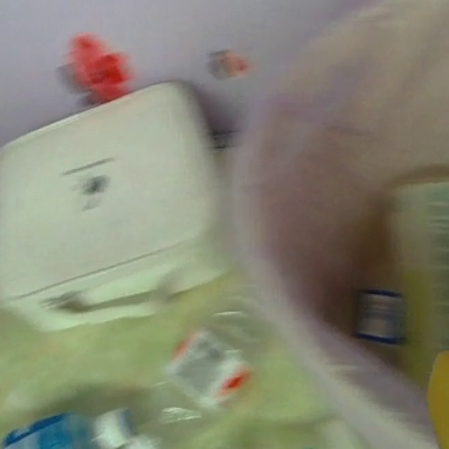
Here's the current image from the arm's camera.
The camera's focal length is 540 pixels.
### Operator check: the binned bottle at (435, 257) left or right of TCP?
right

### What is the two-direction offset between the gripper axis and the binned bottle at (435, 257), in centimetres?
18.5 centimetres right, then 13.9 centimetres down

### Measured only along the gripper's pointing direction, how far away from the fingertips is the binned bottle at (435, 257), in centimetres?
24.9 centimetres

